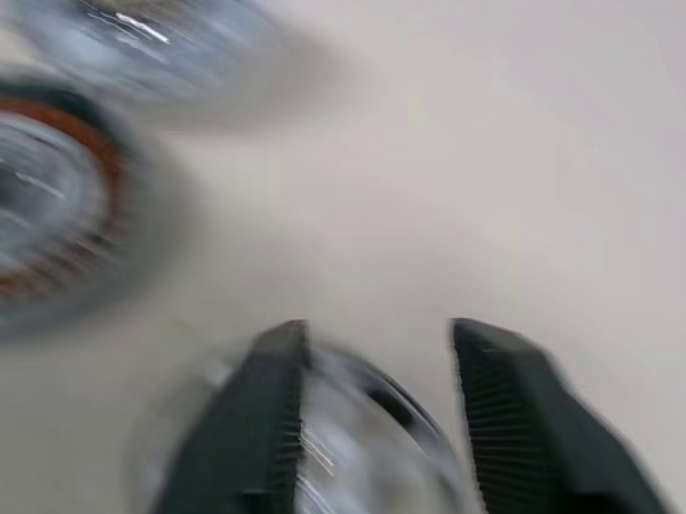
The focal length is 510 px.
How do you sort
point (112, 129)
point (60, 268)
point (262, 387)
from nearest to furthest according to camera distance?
1. point (262, 387)
2. point (60, 268)
3. point (112, 129)

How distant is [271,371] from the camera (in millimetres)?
74

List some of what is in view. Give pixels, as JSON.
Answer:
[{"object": "rotor", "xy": [339, 471]}]

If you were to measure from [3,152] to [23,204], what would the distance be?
2.2 cm

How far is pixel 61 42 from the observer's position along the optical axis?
0.169 metres

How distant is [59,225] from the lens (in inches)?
5.98

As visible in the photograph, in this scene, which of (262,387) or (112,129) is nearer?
(262,387)

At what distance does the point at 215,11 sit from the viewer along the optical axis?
6.77 inches

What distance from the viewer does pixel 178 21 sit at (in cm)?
17.3

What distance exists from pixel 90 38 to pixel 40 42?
0.016 m

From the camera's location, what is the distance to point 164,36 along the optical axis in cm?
17.4

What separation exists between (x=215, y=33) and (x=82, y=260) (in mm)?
87

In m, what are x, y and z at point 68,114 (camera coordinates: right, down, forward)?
(-0.094, -0.049, 0.174)

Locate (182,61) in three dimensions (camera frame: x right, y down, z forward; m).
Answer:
(-0.055, -0.067, 0.176)

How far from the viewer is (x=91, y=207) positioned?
0.158 meters

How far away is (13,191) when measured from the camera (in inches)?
6.05

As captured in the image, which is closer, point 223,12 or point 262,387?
point 262,387

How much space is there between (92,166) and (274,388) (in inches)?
5.09
